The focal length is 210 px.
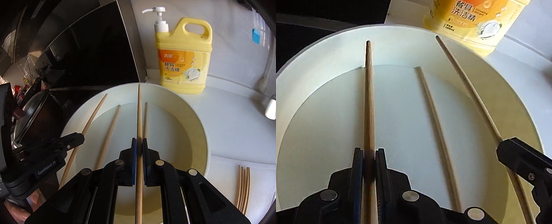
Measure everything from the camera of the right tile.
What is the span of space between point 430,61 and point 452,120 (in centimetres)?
7.9

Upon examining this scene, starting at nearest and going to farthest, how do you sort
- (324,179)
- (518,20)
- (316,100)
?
(324,179) < (316,100) < (518,20)

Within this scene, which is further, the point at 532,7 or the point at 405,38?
the point at 532,7

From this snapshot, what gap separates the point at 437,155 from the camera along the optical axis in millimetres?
225

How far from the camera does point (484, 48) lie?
0.346 meters

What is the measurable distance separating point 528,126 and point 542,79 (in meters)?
0.316

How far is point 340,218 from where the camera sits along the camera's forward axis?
0.216 ft

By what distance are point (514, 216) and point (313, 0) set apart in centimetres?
39.5

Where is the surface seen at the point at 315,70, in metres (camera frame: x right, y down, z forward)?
(-0.096, -0.041, 0.189)

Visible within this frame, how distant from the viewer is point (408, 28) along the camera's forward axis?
0.225 m

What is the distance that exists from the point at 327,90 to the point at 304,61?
5.2 centimetres

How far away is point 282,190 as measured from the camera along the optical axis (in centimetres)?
14.9

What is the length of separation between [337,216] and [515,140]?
136 millimetres

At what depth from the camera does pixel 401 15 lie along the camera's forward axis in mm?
364

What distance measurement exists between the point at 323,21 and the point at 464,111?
250mm

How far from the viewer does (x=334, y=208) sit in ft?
0.227

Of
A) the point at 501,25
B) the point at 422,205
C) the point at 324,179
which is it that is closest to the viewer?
the point at 422,205

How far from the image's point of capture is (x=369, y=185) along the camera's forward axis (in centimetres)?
11.2

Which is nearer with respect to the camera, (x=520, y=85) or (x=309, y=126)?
(x=309, y=126)

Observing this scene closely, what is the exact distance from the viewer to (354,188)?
0.263ft

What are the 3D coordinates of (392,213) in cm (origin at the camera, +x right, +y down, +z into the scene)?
(-0.6, 3.8, 7.3)

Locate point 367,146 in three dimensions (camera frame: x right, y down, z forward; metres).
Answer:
(-0.028, 0.022, 0.127)

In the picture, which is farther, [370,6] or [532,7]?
[532,7]
